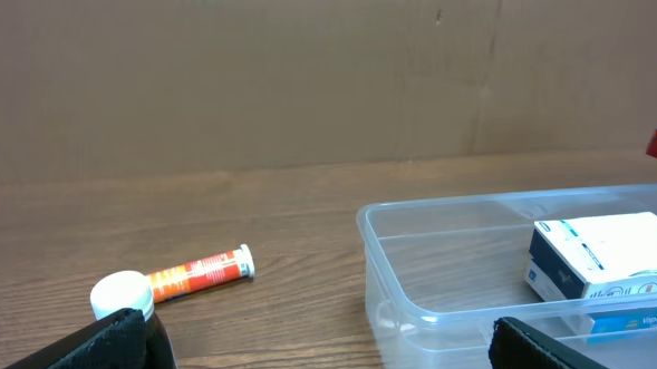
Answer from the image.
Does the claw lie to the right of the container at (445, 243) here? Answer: no
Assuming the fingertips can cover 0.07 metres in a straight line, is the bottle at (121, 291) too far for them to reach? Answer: yes
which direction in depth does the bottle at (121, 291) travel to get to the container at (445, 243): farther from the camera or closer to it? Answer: farther
